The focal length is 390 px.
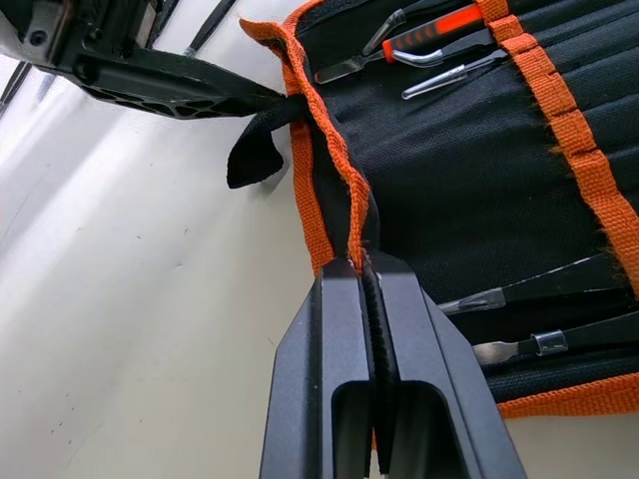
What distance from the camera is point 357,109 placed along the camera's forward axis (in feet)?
0.51

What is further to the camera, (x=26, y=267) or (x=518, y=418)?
(x=26, y=267)

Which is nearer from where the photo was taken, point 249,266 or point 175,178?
point 249,266

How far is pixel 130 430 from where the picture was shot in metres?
0.16

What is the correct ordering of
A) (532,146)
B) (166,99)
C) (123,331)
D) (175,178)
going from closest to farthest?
(532,146)
(166,99)
(123,331)
(175,178)

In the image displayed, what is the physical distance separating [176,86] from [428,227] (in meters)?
0.12

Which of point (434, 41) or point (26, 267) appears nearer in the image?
point (434, 41)

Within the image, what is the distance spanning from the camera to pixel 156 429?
0.16m

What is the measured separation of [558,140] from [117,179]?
22.8 cm

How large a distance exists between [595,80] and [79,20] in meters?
0.19

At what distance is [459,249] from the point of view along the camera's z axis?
0.12m

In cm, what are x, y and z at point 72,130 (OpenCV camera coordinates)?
(-17.8, -7.7, 27.9)

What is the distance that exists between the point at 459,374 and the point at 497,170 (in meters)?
0.09

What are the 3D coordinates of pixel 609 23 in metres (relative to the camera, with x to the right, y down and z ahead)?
(0.104, -0.077, 0.138)

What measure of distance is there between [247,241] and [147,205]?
0.08 metres

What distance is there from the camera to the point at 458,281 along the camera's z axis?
0.388 feet

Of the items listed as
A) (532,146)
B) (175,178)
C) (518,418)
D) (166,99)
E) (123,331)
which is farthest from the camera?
(175,178)

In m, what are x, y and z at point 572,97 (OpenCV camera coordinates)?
(0.085, -0.047, 0.129)

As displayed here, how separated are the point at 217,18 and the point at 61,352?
22.7 centimetres

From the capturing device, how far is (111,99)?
0.573 ft

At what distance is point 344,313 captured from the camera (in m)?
0.07

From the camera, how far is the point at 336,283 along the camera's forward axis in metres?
0.08

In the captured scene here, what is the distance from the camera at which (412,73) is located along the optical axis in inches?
6.46
